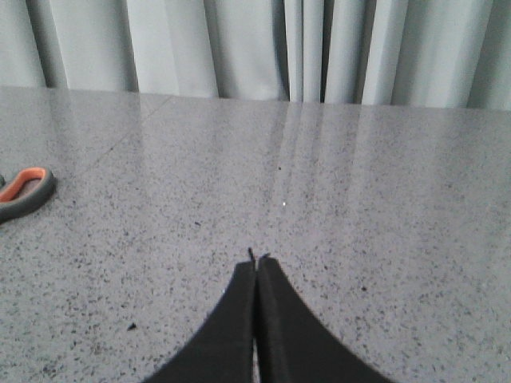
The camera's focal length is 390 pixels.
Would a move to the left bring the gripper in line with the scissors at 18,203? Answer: yes
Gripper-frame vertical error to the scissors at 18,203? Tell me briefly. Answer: The gripper should go 4.6 centimetres down.
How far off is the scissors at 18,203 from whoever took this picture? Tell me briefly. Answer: Estimated at 29.5 centimetres.
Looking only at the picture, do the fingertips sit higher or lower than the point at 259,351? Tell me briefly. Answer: The fingertips are higher in the picture.
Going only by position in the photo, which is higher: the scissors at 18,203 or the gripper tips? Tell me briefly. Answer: In the photo, the scissors at 18,203 appears higher than the gripper tips.
